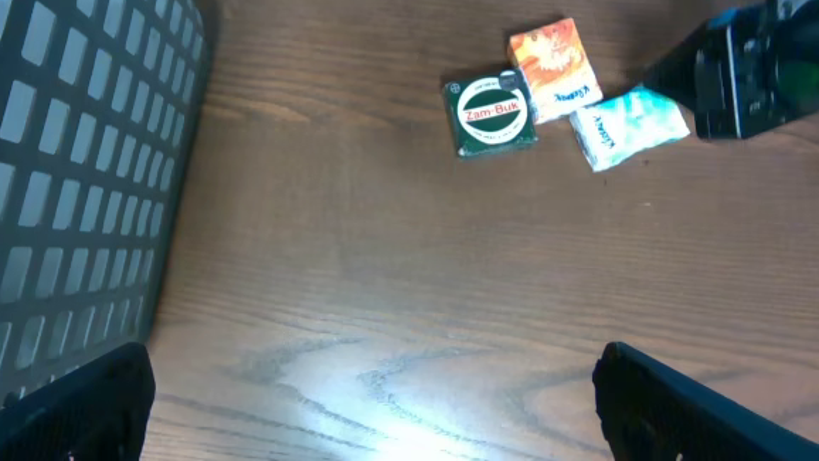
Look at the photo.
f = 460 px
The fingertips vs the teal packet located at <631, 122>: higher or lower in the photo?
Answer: The fingertips are lower in the photo.
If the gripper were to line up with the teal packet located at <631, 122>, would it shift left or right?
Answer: Right, no doubt.
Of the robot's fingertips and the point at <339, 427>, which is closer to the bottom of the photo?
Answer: The point at <339, 427> is nearer the bottom of the photo than the robot's fingertips.
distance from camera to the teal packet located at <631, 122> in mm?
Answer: Looks like 354 mm.
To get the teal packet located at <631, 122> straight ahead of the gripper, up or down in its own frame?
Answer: Shift down.
